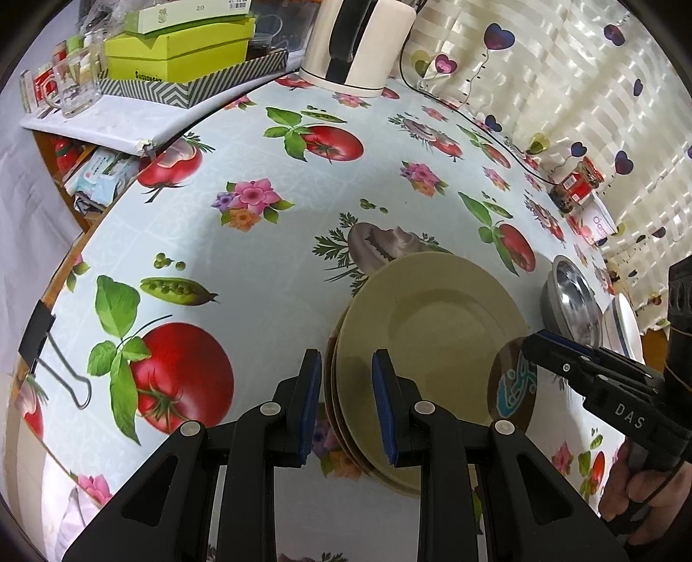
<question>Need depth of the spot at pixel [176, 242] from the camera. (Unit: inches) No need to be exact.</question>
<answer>6</answer>
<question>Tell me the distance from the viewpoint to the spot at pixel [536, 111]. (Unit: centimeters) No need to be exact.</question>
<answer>36</answer>
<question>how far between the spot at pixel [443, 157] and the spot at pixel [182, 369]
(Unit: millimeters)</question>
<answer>361</answer>
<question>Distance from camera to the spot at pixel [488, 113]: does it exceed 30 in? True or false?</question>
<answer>False</answer>
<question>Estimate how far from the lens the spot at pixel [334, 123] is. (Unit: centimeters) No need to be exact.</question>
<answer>27</answer>
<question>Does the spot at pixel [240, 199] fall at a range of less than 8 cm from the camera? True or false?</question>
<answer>False</answer>
